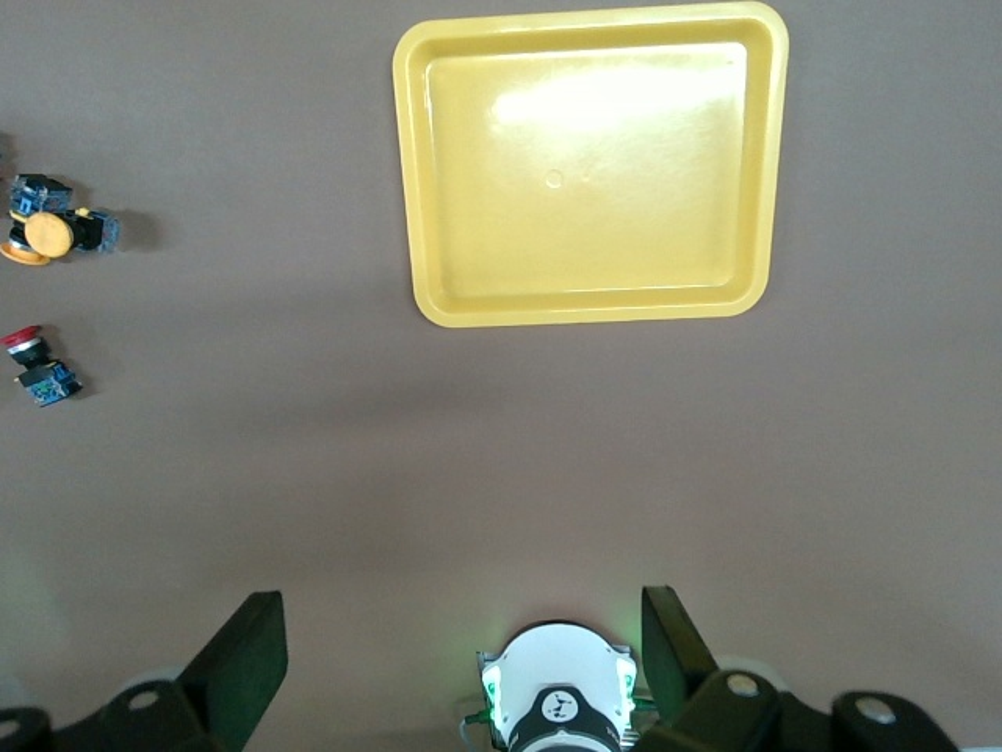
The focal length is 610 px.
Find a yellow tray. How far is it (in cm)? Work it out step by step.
Position in the image: (589, 152)
Edges: (404, 179), (776, 156)
Size in pixels = sqrt((776 - 404)**2 + (179 - 156)**2) = 373 px
True size ~ 33.1 cm
Distance from the camera = focal length * true size / size in pixels = 610 * 33.1 / 373 = 54.1 cm
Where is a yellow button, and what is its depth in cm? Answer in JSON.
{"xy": [50, 235], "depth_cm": 52.1}
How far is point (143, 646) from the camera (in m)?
0.750
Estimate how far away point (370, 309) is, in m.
0.608
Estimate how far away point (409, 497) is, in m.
0.674
